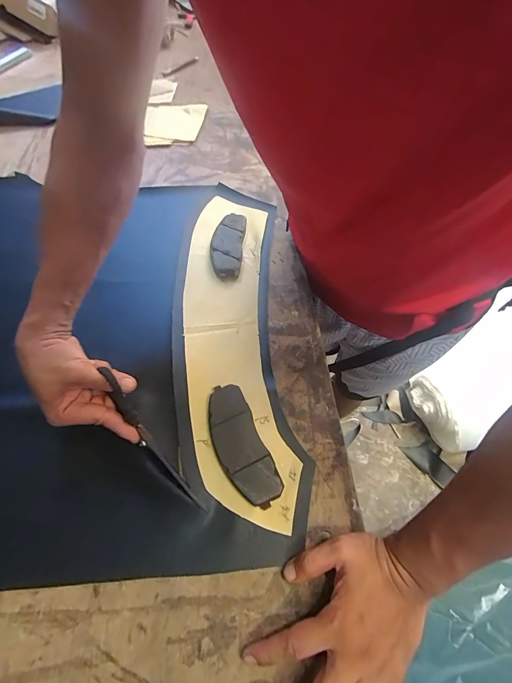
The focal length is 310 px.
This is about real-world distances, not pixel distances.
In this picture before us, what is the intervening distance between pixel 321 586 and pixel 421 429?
116.0 cm

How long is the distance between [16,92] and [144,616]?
116.6 cm

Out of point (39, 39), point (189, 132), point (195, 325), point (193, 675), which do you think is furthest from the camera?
point (39, 39)

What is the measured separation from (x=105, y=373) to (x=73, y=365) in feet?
0.108

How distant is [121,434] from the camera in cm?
34.2

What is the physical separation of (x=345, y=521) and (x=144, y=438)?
238 millimetres

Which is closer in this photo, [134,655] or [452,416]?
[134,655]

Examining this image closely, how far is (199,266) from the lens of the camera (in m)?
0.512

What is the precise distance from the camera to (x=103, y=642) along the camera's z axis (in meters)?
0.284

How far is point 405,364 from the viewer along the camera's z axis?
51.6 cm

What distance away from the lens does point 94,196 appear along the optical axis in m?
0.317

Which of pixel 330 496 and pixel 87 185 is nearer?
pixel 87 185

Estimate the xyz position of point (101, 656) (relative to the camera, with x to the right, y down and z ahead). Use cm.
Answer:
(-14.0, 28.5, 27.9)

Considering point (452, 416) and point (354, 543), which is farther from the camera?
point (452, 416)

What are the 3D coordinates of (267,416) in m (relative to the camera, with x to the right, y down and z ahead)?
(0.014, 0.094, 0.386)

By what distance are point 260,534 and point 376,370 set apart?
361 mm

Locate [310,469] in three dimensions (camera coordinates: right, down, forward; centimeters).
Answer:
(6.2, 14.8, 35.4)

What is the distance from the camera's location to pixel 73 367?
1.038 feet

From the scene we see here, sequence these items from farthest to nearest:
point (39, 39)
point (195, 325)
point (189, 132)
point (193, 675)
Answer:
1. point (39, 39)
2. point (189, 132)
3. point (195, 325)
4. point (193, 675)

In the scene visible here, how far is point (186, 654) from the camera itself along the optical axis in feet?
0.918

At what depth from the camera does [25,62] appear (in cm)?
89.4

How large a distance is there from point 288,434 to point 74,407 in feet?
0.793

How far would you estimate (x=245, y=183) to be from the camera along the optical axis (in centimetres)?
62.8
